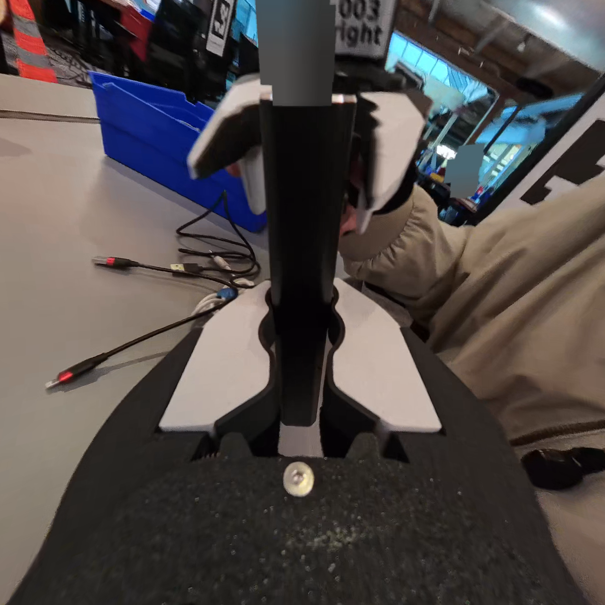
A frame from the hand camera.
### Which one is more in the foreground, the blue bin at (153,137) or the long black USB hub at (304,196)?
long black USB hub

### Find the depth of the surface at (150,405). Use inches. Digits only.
2.6

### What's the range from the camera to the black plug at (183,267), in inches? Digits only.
11.2

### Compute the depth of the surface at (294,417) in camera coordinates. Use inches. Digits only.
5.5

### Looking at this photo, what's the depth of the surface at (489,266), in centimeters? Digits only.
31.1

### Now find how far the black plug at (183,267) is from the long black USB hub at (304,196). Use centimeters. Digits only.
25.1

